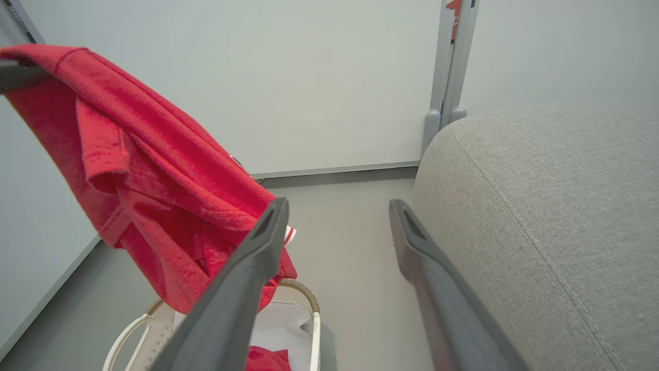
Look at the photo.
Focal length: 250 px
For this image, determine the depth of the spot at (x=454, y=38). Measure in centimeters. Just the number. 58.0
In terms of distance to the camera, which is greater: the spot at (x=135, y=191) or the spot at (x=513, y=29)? spot at (x=513, y=29)
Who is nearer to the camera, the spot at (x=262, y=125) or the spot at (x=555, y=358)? spot at (x=555, y=358)
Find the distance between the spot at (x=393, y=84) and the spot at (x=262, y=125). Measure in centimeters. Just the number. 37.1
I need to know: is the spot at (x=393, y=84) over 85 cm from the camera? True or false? False.
